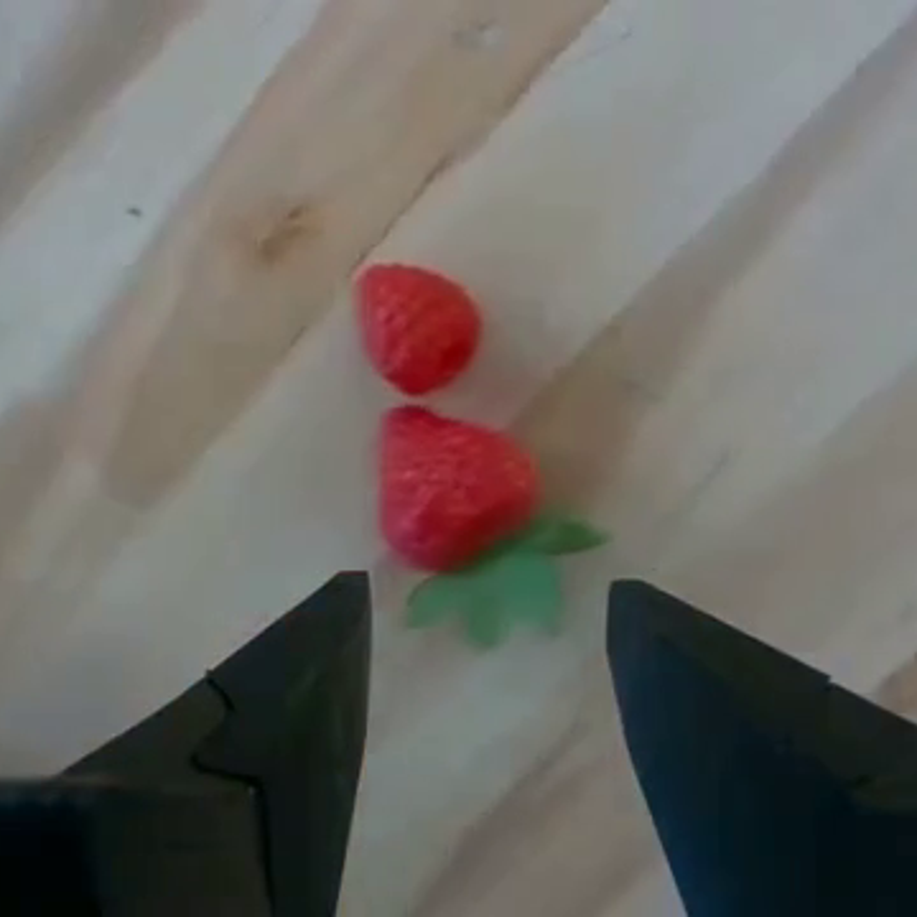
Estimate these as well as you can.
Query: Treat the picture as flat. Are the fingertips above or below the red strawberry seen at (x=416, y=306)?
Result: below
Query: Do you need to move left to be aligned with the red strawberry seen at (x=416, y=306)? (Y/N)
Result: Y
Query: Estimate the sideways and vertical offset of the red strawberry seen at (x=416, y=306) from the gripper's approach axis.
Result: left 10 mm and up 30 mm
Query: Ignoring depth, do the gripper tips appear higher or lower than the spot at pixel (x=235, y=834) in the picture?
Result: higher
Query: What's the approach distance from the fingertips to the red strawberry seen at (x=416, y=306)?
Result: 61 mm
